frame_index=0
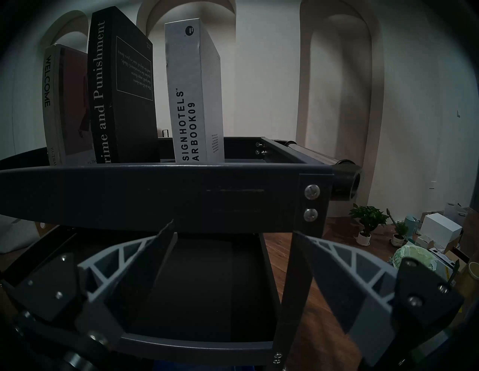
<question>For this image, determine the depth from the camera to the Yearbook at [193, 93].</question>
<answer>9.0 in.</answer>
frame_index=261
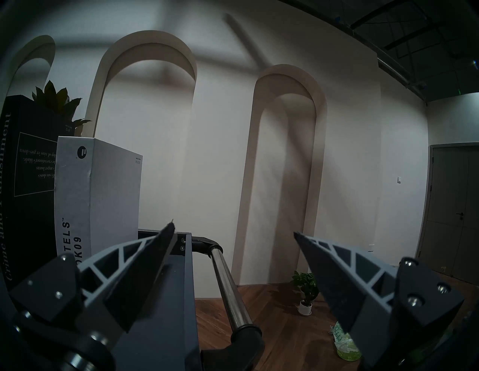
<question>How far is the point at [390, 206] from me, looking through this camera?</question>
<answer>96.8 in.</answer>
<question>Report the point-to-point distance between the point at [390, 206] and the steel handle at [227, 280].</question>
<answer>126.3 in.</answer>
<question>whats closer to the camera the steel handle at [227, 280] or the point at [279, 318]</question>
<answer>The steel handle at [227, 280].</answer>
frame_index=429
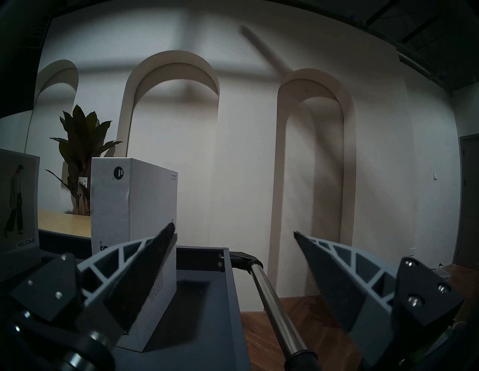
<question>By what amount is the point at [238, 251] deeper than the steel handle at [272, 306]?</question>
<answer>49.1 in.</answer>
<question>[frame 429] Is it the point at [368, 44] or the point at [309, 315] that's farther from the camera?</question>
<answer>The point at [368, 44].</answer>
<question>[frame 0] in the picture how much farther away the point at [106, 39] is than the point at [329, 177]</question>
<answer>2.1 in.</answer>
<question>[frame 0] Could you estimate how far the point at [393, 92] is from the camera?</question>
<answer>54.2 in.</answer>
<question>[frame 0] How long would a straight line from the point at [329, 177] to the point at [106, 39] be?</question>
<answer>12.8 in.</answer>
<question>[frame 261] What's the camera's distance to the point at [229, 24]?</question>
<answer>58.7 in.</answer>
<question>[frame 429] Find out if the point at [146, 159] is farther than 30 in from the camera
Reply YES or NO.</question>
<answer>YES.</answer>
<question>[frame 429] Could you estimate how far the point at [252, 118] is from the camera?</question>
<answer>60.3 in.</answer>
